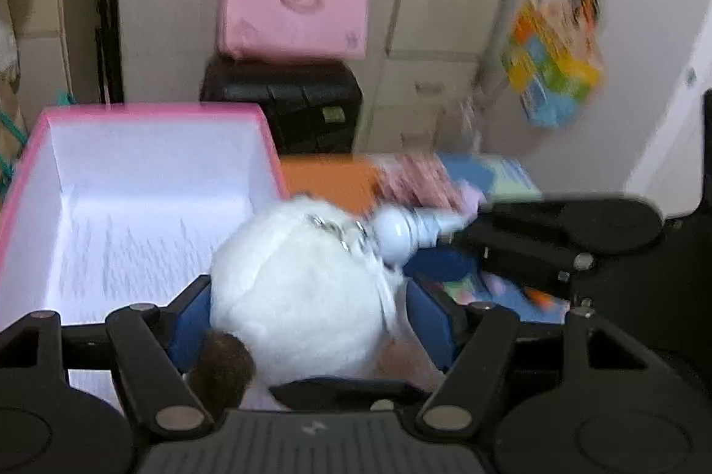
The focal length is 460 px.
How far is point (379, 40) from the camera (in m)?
1.19
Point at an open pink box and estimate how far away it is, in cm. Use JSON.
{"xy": [134, 206], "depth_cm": 43.5}
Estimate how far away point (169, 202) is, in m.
0.45
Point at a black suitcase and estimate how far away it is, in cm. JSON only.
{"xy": [281, 102], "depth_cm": 96.2}
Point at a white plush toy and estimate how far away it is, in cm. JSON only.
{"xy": [306, 285], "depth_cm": 13.3}
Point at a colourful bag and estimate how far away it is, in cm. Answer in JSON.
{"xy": [554, 71], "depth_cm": 89.5}
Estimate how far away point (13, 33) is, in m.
0.98
